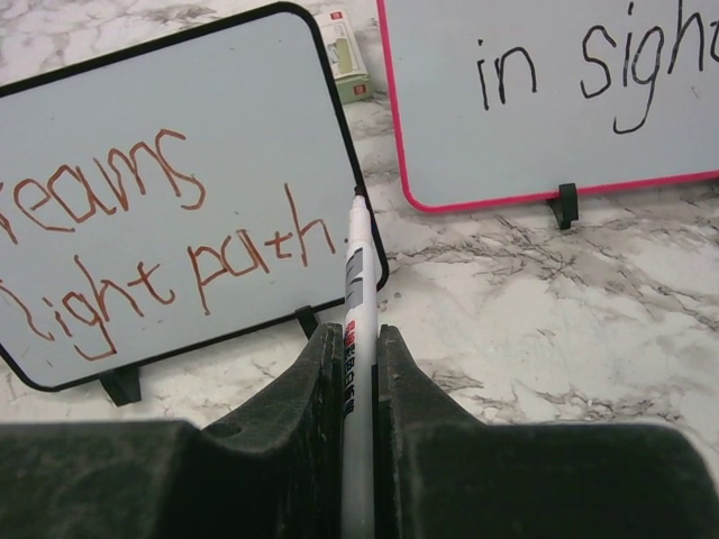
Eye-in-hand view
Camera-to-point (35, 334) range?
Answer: About 36.3cm
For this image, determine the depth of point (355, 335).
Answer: About 13.7cm
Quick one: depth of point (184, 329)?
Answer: About 37.4cm
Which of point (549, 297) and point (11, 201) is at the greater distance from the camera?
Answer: Point (549, 297)
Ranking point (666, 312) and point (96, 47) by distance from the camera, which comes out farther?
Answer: Point (96, 47)
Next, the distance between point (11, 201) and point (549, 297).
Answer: About 38.8cm
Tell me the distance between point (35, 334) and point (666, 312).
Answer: About 47.6cm
